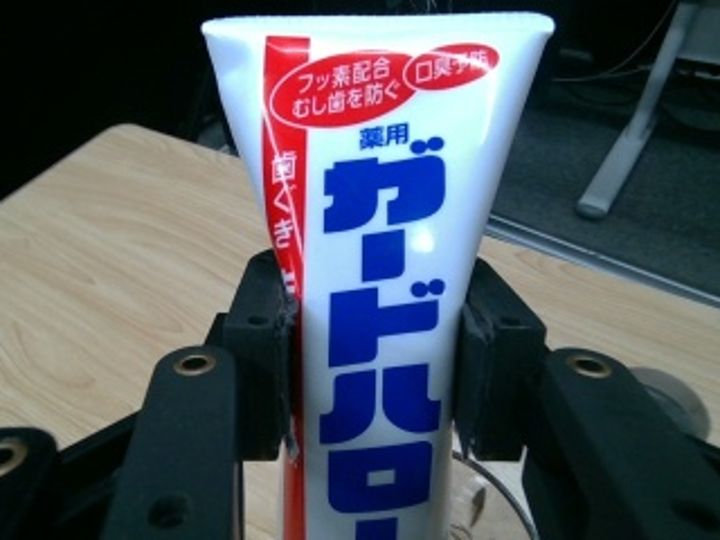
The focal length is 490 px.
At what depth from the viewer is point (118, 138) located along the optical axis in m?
0.50

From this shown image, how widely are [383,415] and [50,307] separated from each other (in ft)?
1.16

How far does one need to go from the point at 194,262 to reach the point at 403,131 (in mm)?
324

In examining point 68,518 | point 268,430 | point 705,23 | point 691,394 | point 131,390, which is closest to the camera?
point 68,518

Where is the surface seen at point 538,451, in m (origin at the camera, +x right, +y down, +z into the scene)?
(0.026, 0.027, 0.074)

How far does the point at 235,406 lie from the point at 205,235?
0.35 m

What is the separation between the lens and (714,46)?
1219 mm

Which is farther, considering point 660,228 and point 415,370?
point 660,228

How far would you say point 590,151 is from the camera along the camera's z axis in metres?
1.43

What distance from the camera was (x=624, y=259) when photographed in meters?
1.16

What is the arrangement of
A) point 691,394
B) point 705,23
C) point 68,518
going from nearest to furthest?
point 68,518, point 691,394, point 705,23

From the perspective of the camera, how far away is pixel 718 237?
3.871ft

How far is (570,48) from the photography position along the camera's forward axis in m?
1.73

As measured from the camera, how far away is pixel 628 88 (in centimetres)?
160.8

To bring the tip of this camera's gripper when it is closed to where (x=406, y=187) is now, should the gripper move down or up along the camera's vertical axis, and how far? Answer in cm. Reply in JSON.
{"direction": "up", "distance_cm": 1.9}

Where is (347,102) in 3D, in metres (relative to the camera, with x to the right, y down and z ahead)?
(-0.002, -0.025, 0.074)

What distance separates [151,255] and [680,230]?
1235 millimetres

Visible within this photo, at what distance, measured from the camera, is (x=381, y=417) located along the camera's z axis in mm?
87

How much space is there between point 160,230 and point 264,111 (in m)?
0.36

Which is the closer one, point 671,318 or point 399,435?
point 399,435

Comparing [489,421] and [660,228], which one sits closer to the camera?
[489,421]

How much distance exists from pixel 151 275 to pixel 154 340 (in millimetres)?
63

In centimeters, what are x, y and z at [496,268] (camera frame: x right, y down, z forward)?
(9.2, -0.1, 34.3)

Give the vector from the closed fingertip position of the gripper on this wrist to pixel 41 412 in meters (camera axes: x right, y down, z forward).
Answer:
(-0.201, 0.084, 0.180)

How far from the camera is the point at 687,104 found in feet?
5.03

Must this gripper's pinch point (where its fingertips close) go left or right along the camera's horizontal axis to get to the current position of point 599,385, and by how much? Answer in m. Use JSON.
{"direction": "right", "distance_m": 0.033}

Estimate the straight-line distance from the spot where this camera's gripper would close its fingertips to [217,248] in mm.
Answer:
289
